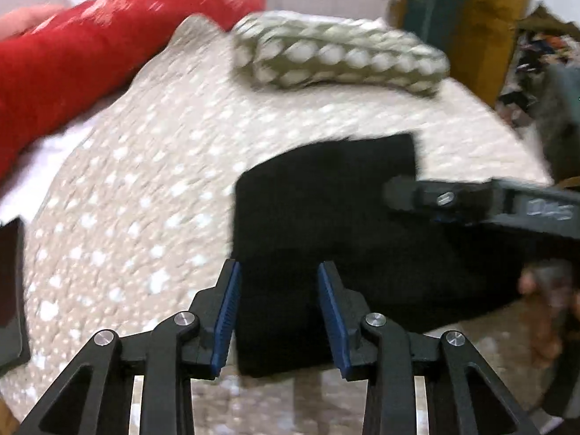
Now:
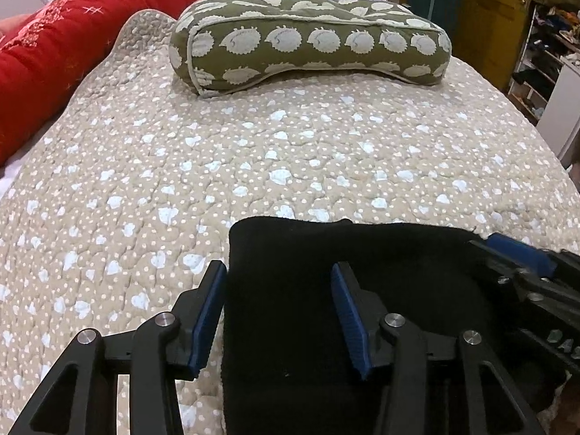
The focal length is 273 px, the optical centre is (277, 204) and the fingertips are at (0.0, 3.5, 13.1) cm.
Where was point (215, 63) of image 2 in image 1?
[278, 66]
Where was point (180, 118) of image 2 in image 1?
[249, 104]
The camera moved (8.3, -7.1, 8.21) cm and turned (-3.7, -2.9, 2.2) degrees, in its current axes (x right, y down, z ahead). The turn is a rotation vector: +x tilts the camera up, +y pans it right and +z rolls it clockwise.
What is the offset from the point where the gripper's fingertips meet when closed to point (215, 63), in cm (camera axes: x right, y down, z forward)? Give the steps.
Match in image 1: (278, 66)
Lens distortion: too large to triangulate
Depth ≈ 27.9 cm
Right of the camera ≈ -7.1 cm
Down from the camera ≈ -16.2 cm
Offset = (right, down, depth) - fingertips = (-7.1, -16.2, 27.9) - (0.0, 3.5, 13.1) = (-7.1, -19.7, 14.8) cm
If I closed now, would that point be between the fingertips? no
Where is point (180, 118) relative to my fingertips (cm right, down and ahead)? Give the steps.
Match in image 1: (249, 104)
Lens distortion: too large to triangulate
Depth ≈ 29.0 cm
Right of the camera ≈ -11.2 cm
Down from the camera ≈ -9.9 cm
Offset = (right, down, depth) - fingertips = (-11.2, -9.9, 29.0) - (0.0, 3.5, 13.1) = (-11.2, -13.4, 15.9) cm
If I closed now, would that point be between the fingertips? no
